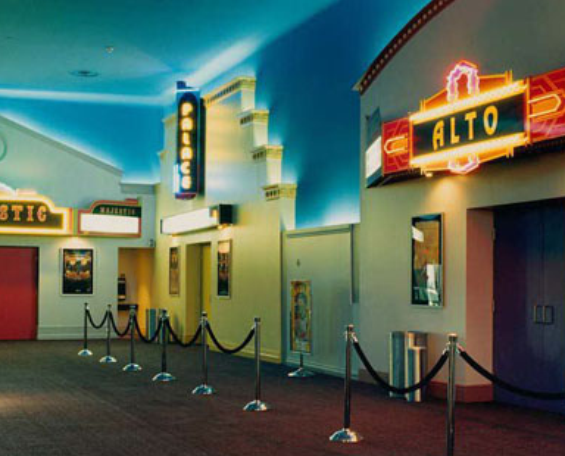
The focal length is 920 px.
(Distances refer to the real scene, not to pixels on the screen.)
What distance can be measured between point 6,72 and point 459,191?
1381cm

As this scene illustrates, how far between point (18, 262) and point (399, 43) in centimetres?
1418

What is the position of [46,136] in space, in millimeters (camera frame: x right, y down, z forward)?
(-6091, -2381, 24251)

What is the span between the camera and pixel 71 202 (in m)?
24.2

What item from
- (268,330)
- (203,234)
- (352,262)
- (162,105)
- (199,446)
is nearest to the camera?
(199,446)

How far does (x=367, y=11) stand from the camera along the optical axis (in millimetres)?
14529

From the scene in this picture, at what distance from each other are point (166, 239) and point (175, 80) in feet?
13.8

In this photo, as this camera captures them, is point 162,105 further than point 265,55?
Yes

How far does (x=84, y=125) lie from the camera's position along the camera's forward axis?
2501 centimetres

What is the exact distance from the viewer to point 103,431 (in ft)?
32.0

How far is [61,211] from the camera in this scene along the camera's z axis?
76.9 ft

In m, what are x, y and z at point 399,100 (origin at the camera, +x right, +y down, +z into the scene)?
(1.65, -1.79, 12.87)

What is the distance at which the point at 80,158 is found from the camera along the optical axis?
2437cm

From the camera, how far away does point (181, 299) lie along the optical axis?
888 inches

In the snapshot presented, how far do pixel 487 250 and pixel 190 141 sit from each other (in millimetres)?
10921

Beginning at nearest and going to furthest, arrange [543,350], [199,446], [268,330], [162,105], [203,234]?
[199,446] → [543,350] → [268,330] → [203,234] → [162,105]

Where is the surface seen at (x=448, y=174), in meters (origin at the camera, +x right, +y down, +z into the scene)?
(2.17, -0.71, 11.98)

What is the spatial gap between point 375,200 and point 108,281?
40.2 feet

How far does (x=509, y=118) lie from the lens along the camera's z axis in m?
9.97

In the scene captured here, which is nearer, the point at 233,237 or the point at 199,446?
the point at 199,446

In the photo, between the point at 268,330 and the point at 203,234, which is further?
the point at 203,234

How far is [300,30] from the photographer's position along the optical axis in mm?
16979

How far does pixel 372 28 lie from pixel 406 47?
1.76 meters
